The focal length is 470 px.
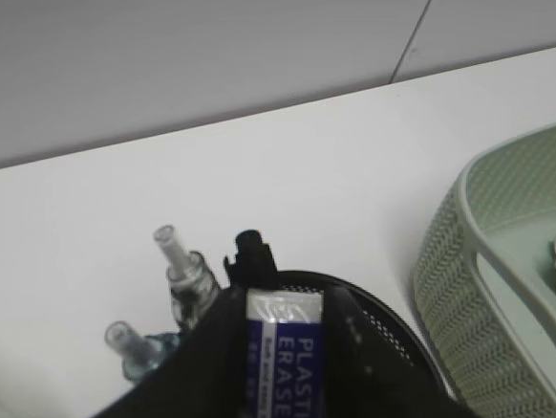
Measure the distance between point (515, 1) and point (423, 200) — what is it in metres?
0.20

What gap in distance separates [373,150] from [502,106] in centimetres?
12.9

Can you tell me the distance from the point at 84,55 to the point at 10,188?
0.277 ft

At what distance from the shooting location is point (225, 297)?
0.11m

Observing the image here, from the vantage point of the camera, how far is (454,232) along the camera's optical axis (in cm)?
19.0

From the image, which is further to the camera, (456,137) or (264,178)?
(456,137)

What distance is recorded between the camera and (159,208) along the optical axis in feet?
0.87

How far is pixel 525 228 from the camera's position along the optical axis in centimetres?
29.3

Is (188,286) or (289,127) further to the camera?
(289,127)

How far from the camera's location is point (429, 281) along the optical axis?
0.22 meters

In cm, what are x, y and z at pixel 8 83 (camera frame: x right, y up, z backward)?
(-13.4, 6.2, -23.2)

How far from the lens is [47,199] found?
257 millimetres

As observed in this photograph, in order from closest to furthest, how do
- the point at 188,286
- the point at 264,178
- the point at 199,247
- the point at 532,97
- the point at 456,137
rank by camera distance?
the point at 188,286
the point at 199,247
the point at 264,178
the point at 456,137
the point at 532,97

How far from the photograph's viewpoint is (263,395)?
94mm

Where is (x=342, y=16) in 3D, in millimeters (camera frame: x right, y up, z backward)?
(42, 125, -303)

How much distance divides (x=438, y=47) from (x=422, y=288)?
0.23m

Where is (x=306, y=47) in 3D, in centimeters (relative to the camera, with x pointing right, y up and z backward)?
(1.9, 10.7, -31.0)

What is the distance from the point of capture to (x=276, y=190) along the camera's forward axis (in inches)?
11.36

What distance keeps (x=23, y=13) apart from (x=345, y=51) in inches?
8.04

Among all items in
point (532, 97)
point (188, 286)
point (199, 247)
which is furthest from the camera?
point (532, 97)

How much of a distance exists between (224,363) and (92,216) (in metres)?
0.19

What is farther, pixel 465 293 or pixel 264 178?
pixel 264 178

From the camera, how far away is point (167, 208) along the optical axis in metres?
0.27
